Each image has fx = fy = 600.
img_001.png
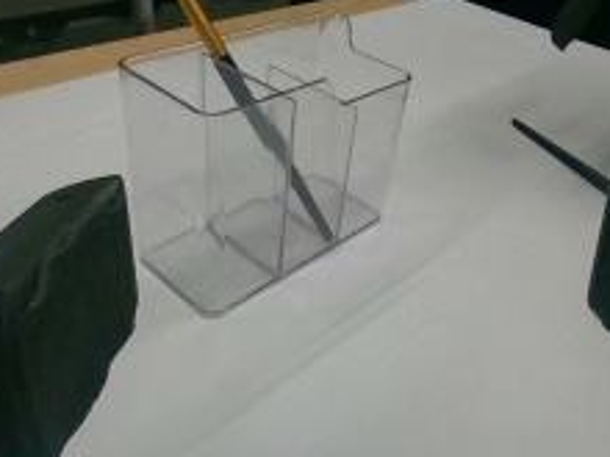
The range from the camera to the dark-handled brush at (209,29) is 26.2 cm.
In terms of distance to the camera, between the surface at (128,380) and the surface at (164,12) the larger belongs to the surface at (164,12).
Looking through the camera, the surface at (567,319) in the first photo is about 29.1 cm away.
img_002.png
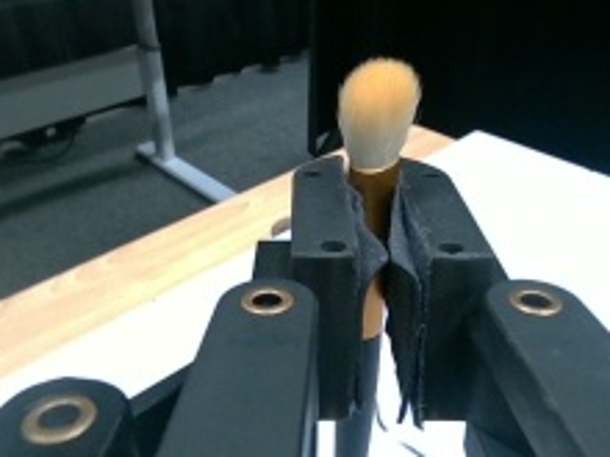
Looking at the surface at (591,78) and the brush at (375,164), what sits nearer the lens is the brush at (375,164).
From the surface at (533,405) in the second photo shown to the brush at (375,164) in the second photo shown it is 5.8 cm.
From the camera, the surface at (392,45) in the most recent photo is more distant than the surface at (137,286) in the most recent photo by 96.1 cm.
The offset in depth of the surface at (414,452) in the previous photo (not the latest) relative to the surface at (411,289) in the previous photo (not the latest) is -7.5 cm.
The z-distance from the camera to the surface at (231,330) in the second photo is 7.0 cm.
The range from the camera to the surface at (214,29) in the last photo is 245.2 cm.
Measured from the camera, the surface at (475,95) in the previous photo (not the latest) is 50.0 cm away.
